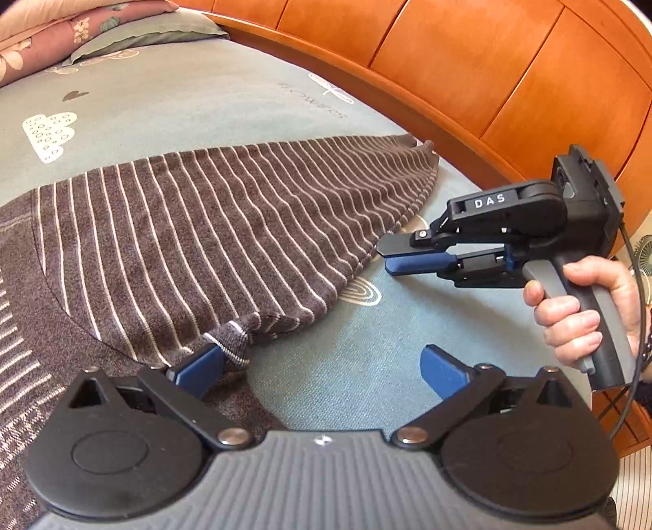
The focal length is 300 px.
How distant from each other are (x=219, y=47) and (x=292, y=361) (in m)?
0.714

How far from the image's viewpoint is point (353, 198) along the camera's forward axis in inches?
11.97

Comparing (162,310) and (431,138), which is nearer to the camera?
(162,310)

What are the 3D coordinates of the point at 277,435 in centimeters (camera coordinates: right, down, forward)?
(-1.0, 3.6, 6.1)

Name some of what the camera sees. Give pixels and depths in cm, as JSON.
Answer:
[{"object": "grey striped sweater", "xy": [212, 228], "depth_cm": 21.8}, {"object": "orange wooden headboard", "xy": [468, 61], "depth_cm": 40.7}, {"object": "teal printed bedsheet", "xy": [162, 93], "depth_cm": 31.9}]

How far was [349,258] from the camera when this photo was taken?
9.78 inches

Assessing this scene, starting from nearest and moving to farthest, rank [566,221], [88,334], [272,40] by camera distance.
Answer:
[88,334]
[566,221]
[272,40]

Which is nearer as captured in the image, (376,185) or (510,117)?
(376,185)

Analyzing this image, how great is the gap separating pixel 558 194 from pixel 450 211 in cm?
8.2

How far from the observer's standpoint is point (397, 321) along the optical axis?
0.234 metres

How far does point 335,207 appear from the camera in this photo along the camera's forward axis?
0.288 metres

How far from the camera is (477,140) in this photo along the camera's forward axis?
18.13 inches

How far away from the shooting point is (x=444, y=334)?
244 mm

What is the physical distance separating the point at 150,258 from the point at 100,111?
25.3 cm

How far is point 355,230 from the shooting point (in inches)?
10.89

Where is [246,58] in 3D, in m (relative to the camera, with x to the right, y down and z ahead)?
(-0.163, -0.459, 0.512)

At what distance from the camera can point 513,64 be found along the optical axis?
14.39 inches

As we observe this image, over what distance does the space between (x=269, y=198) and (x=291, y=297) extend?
106 mm
